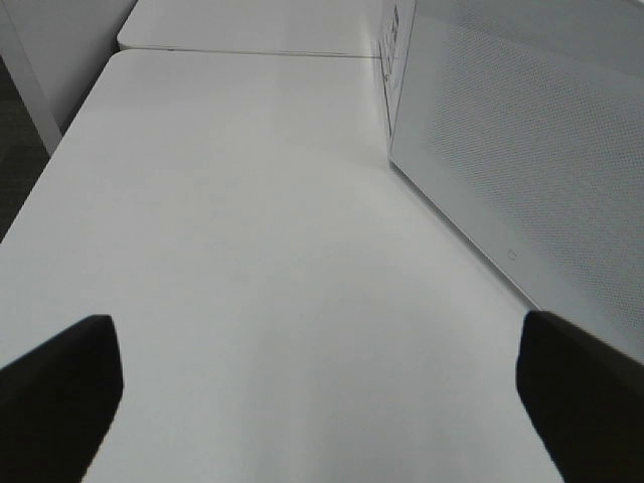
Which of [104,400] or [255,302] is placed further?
[255,302]

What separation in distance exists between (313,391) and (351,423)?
0.033 metres

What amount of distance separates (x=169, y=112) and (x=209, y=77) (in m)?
0.081

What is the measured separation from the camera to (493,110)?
35.9 cm

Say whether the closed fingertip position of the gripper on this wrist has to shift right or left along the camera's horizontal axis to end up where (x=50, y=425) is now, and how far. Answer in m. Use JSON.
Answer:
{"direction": "left", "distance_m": 0.049}

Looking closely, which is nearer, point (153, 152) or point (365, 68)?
point (153, 152)

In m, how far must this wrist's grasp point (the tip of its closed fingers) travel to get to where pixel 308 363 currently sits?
0.245

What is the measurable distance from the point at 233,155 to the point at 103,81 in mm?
223

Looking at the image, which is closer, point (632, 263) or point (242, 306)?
point (632, 263)

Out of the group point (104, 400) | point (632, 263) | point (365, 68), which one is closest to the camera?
point (104, 400)

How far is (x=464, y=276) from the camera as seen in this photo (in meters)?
0.411

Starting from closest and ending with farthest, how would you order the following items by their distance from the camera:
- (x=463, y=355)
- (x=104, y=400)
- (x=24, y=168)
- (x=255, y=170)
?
(x=104, y=400), (x=463, y=355), (x=255, y=170), (x=24, y=168)

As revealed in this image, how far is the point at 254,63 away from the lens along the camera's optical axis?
63.8 centimetres

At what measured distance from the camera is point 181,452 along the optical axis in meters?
0.314

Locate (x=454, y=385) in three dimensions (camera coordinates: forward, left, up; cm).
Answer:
(34.6, -9.3, -11.5)

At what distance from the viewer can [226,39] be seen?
68.6 cm

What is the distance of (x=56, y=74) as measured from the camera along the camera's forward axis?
56.9 cm

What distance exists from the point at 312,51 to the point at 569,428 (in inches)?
24.70

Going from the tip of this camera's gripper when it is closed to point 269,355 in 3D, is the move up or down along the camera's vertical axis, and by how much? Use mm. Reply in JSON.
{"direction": "down", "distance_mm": 66}

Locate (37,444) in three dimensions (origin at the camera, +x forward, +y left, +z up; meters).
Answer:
(0.088, 0.050, -0.039)

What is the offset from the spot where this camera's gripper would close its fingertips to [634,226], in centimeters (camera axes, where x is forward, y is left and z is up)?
(16.7, -18.0, 2.8)

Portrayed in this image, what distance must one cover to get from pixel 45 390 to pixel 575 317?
351 millimetres

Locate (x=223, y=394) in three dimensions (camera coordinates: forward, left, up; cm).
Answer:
(33.9, 6.5, -11.9)

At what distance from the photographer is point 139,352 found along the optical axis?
0.359 metres

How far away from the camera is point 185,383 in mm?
344

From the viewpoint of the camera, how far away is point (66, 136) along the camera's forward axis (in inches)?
21.02

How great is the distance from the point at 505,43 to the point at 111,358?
1.024 feet
